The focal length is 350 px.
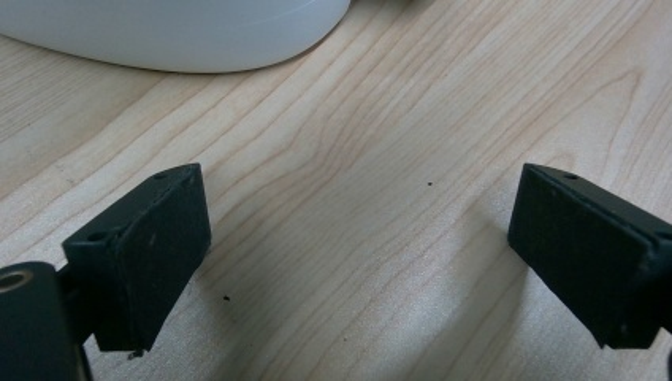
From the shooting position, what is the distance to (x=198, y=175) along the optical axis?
0.09 m

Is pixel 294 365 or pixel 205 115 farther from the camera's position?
pixel 205 115

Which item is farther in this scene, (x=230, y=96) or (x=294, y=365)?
(x=230, y=96)

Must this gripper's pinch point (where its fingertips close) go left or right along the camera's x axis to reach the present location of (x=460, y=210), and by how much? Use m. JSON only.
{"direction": "right", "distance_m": 0.027}

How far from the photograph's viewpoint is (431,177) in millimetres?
107

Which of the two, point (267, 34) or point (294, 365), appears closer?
point (294, 365)

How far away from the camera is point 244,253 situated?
9.7cm

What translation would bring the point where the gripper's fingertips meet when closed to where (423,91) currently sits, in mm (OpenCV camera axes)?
(21, -37, 9)

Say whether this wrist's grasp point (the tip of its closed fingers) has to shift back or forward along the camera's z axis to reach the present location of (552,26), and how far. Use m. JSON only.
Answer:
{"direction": "forward", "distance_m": 0.022}

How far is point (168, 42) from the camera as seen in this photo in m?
0.11

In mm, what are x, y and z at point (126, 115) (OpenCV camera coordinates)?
(-71, -25, 115)

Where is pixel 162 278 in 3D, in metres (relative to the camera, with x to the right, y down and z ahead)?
(-0.036, 0.018, 0.070)

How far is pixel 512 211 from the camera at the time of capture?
0.10 m

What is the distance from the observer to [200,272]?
95 millimetres

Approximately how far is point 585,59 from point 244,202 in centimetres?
13.3

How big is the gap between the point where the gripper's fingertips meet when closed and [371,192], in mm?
7

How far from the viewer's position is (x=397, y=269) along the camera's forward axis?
0.10 metres

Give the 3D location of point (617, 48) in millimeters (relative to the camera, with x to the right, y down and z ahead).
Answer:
(107, -54, 129)

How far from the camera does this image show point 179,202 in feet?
0.25

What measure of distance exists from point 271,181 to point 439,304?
59 millimetres

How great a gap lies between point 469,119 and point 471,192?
2.7 centimetres

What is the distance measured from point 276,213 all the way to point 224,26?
0.191 feet

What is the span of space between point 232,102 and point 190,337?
0.242 feet

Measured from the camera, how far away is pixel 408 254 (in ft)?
0.32

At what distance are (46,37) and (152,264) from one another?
0.10 meters
